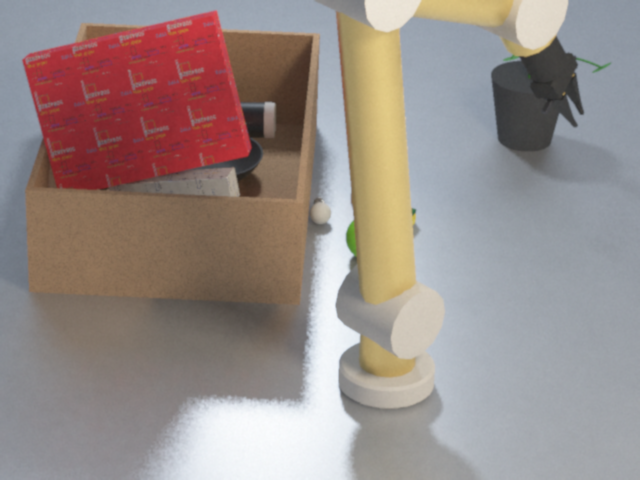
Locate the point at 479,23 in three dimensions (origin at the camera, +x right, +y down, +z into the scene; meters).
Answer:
(0.210, -0.285, 2.911)

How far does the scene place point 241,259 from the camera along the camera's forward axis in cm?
322.1

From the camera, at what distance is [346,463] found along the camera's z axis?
2.905 metres

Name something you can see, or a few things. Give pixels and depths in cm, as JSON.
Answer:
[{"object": "box", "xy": [138, 103], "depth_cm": 326.9}]

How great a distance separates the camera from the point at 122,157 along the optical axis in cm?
329.1

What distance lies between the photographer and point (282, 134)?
12.254 ft

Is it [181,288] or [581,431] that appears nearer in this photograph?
[581,431]

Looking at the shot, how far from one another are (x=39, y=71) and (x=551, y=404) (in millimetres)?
901

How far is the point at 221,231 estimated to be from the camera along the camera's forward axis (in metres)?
3.200

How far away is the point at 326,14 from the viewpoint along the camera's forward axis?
4.191m

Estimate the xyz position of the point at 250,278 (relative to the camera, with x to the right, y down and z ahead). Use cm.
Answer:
(-10.2, 5.6, 323.6)

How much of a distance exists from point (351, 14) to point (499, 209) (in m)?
0.894

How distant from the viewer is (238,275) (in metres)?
3.234

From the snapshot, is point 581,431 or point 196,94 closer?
point 581,431

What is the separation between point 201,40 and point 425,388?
0.626 metres

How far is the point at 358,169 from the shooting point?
2.853m

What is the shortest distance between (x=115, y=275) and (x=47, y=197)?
0.158m

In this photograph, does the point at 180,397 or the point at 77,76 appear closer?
the point at 180,397
